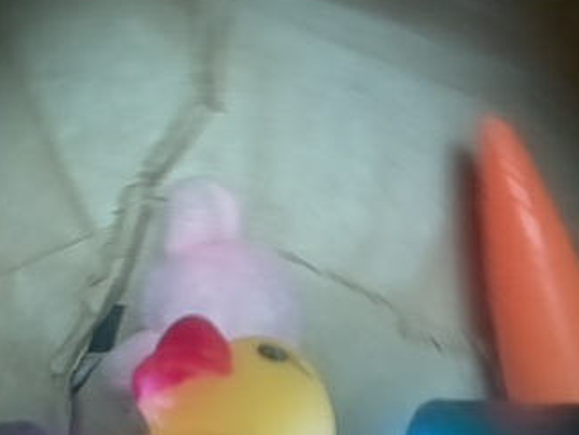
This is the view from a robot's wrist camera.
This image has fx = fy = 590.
The distance between the lens and the orange carrot @ (538, 280) is 153mm.
As the crow flies, the orange carrot @ (538, 280) to the pink plush @ (209, 264) is 83mm.
The distance from the point at (88, 40) to the point at (269, 211) is 70mm.
The distance between the lens and the pink plush @ (209, 264) is 134mm.
A straight line from the point at (243, 38) to the point at (383, 227) would be 67mm long.
The point at (269, 211) is at a depth of 166mm.
